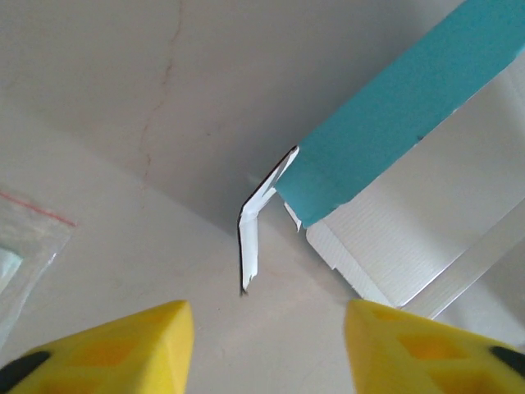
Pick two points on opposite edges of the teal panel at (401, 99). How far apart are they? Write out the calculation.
True size: about 2.6 cm
Endpoints: (380, 73), (429, 132)
Size in pixels = sqrt((429 - 380)^2 + (132 - 73)^2) = 77 px
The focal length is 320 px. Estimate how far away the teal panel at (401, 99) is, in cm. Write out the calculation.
Depth = focal length * true size / size in pixels = 320 * 2.6 / 77 = 10.8 cm
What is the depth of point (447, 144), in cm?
29.3
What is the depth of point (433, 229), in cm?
29.0
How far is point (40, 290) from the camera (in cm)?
19.5
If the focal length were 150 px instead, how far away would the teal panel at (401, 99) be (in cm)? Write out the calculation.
Depth = focal length * true size / size in pixels = 150 * 2.6 / 77 = 5.1 cm
